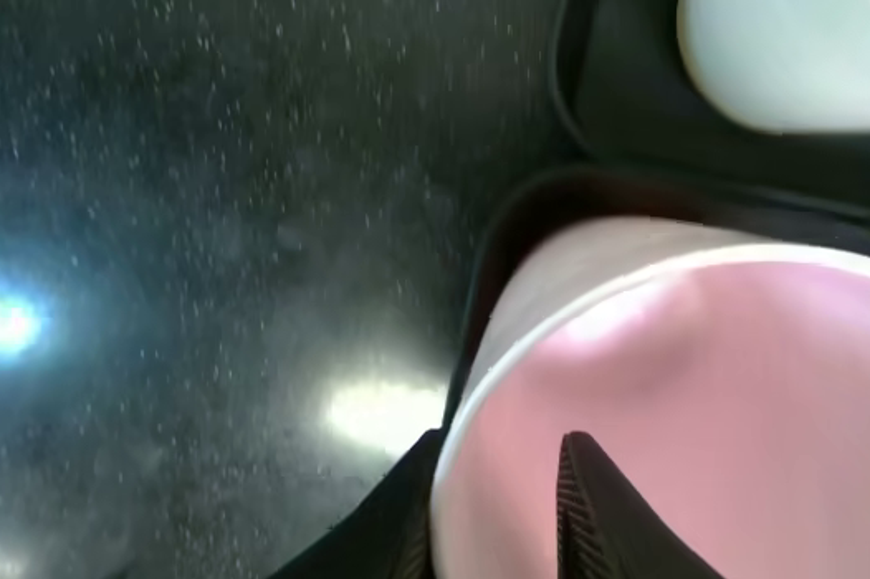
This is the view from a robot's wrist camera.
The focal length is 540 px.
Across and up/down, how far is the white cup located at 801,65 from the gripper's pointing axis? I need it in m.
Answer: right by 0.052 m, then up by 0.070 m
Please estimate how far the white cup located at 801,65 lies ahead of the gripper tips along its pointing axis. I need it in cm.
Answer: 3.1 cm
